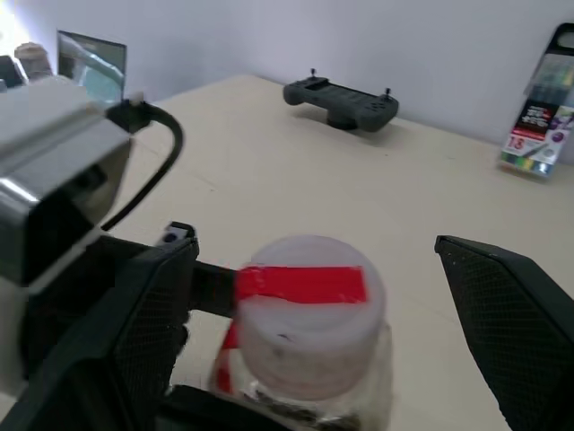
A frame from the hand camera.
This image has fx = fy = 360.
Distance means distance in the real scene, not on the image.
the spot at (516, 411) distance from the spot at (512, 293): 2cm
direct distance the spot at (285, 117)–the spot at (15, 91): 61cm
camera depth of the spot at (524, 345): 7cm
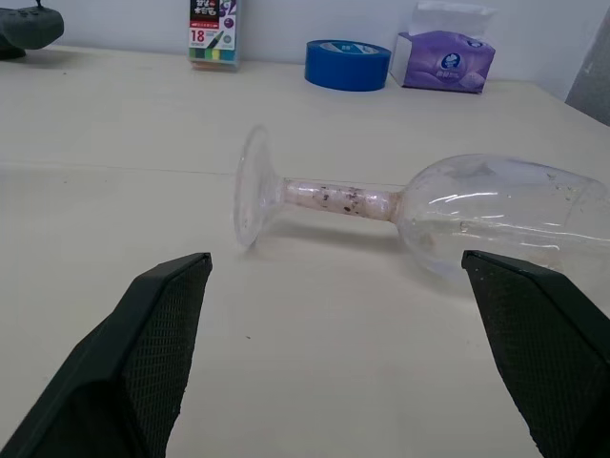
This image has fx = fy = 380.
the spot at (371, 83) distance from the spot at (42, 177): 41cm
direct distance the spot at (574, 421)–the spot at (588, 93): 73cm
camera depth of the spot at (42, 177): 26cm
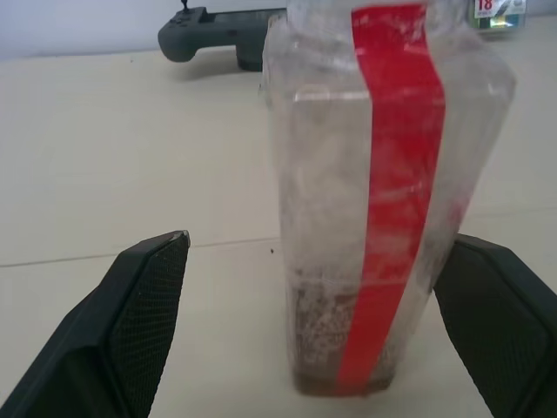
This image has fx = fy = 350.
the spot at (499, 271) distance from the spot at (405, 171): 3cm
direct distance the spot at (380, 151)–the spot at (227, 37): 37cm
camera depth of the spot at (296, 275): 9cm
